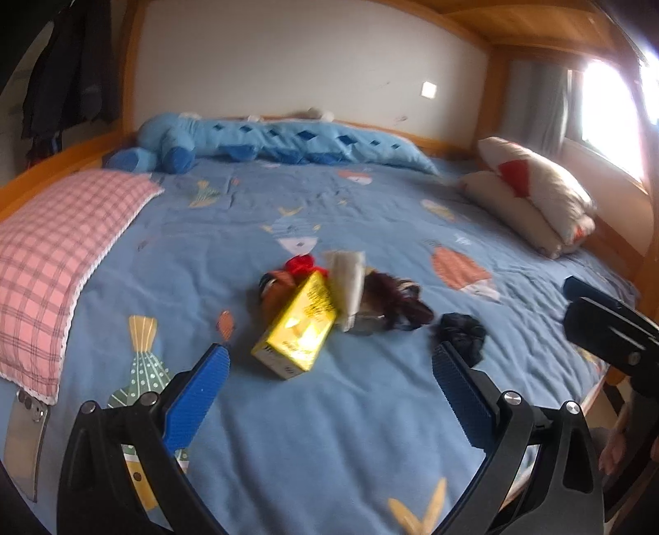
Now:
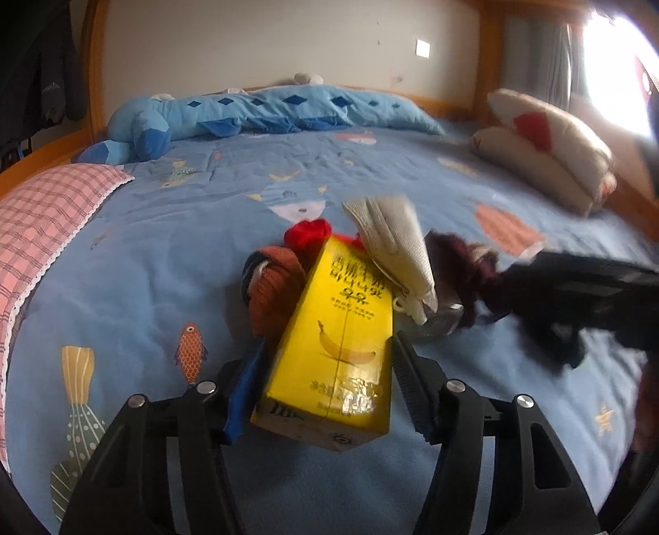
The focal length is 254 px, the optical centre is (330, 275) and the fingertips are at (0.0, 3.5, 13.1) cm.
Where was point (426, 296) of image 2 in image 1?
[349, 318]
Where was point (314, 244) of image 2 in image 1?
[302, 273]
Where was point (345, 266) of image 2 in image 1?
[317, 290]
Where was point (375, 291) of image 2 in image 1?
[329, 308]
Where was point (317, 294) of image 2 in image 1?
[295, 305]
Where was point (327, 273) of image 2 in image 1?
[305, 293]
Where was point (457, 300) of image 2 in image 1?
[383, 313]
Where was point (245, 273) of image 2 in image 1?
[260, 285]
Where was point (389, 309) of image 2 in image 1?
[331, 319]
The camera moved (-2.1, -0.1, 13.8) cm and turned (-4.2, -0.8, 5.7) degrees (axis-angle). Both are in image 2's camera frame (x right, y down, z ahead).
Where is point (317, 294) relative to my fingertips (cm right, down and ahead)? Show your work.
Match in image 1: (295, 305)
Lens distortion: too large to triangulate
Depth: about 12.4 cm
Right of the camera = (x - centre x) * depth / focal length = (317 - 330) * 12.4 / 254 = -0.6 cm
Down from the camera = (y - centre y) * depth / focal length = (294 - 275) * 12.4 / 254 = 0.9 cm
Offset = (right, down, depth) - fingertips = (-0.6, 0.9, 12.4) - (0.0, 3.5, 13.1) = (-0.6, -2.6, -0.7) cm
Between the fingers? no
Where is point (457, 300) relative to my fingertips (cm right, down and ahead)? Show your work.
Match in image 1: (383, 313)
Lens distortion: too large to triangulate
Depth: about 15.7 cm
Right of the camera: about 8.6 cm
Down from the camera: about 1.7 cm
Offset = (right, down, depth) - fingertips = (8.6, 1.7, 15.7) - (0.0, 3.5, 13.1) = (8.6, -1.8, 2.6) cm
Between the fingers? no
